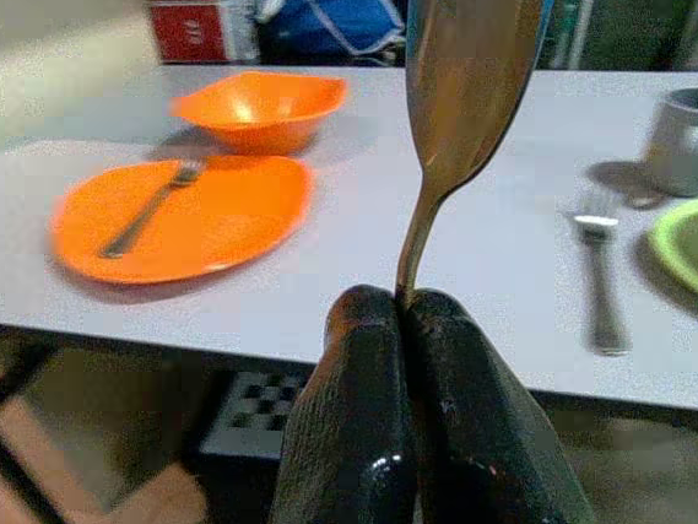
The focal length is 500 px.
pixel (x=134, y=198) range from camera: 0.472 metres.
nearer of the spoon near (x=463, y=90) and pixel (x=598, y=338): The spoon near (x=463, y=90).
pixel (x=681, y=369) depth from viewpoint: 0.266 metres.
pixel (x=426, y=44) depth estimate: 0.097 metres.
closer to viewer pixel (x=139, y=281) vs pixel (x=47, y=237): Pixel (x=139, y=281).
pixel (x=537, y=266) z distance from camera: 0.353 metres.
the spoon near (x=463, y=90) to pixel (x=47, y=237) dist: 0.440 metres.
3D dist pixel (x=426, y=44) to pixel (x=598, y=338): 0.250 metres.
